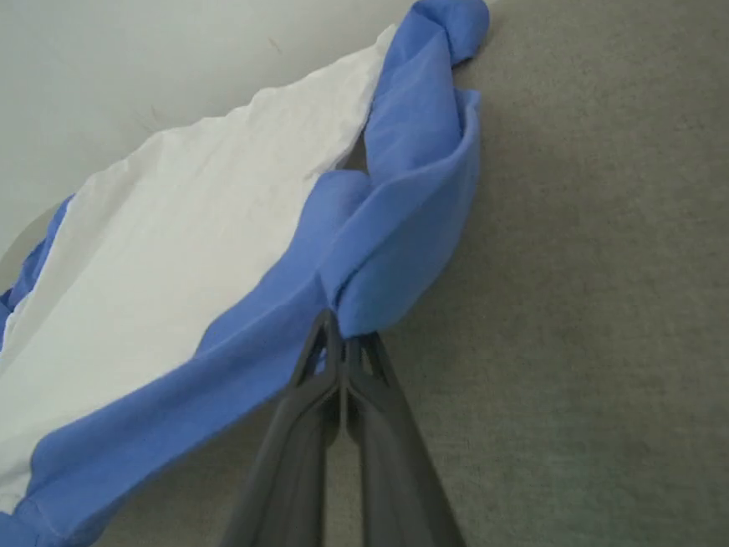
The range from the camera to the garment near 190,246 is 285 millimetres.
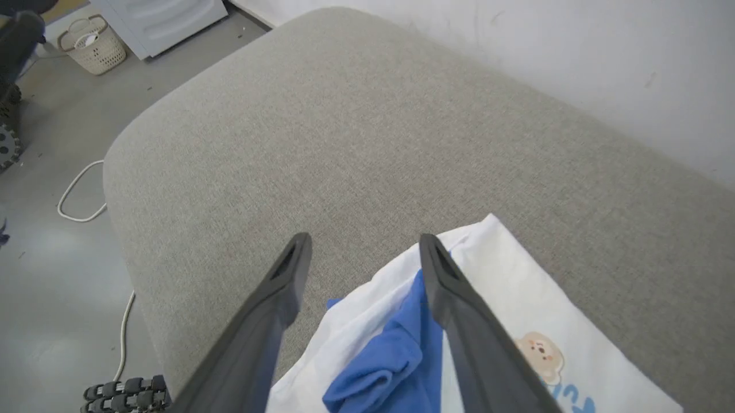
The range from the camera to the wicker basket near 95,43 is 1389 millimetres.
